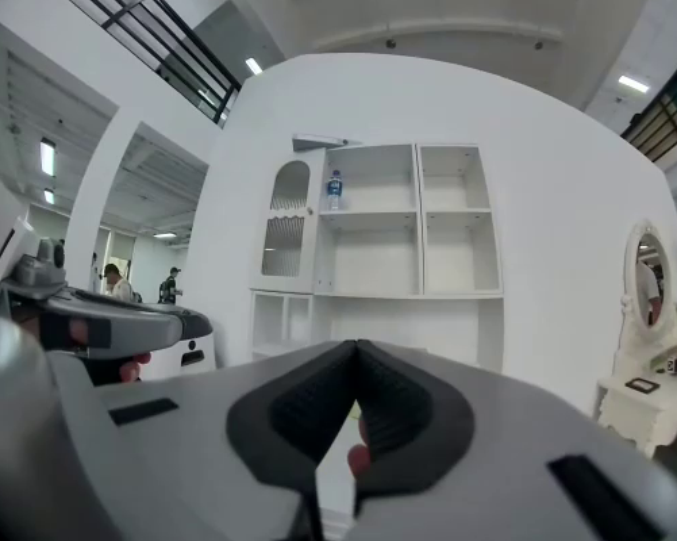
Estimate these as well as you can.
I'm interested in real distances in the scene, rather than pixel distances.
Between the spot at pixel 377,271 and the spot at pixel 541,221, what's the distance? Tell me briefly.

Estimated: 0.844 meters.

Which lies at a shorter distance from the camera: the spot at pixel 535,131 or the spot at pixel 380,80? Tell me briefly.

Looks like the spot at pixel 535,131.

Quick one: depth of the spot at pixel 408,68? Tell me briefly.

That's 1.009 meters.

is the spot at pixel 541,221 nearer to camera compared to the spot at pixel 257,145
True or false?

True.

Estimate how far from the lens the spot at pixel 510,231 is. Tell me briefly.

Looks like 0.728 meters.

